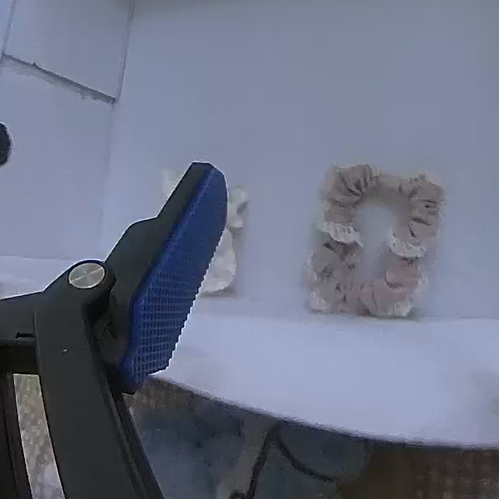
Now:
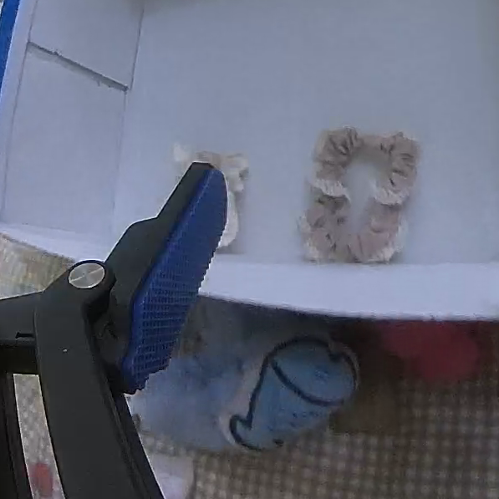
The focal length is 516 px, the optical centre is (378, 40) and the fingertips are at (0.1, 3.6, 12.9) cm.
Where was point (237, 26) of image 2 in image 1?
[236, 35]
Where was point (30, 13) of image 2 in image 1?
[5, 21]
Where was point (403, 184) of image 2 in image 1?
[424, 234]
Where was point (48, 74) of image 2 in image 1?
[26, 88]
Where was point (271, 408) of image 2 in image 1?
[275, 484]
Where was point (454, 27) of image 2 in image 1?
[485, 49]
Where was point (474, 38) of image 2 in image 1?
out of view
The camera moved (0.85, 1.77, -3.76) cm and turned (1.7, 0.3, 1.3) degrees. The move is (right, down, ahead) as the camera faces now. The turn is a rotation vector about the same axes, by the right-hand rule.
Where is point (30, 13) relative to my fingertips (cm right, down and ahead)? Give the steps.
In image 1: (5, 21)
Lens distortion: too large to triangulate
Depth ~ 26.6 cm
Right of the camera ~ -21.6 cm
Down from the camera ~ -1.7 cm
From the fingertips = (right, down, depth) - fingertips = (-21.6, -1.7, 26.6) - (0.1, 3.6, 12.9) = (-21.7, -5.3, 13.7) cm
Is that point where the fingertips would close? no
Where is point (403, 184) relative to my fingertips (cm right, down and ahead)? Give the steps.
In image 1: (424, 234)
Lens distortion: too large to triangulate
Depth ~ 23.8 cm
Right of the camera ~ 1.2 cm
Down from the camera ~ 6.8 cm
From the fingertips = (right, down, depth) - fingertips = (1.2, 6.8, 23.8) - (0.1, 3.6, 12.9) = (1.1, 3.2, 10.9) cm
Is that point where the fingertips would close? no
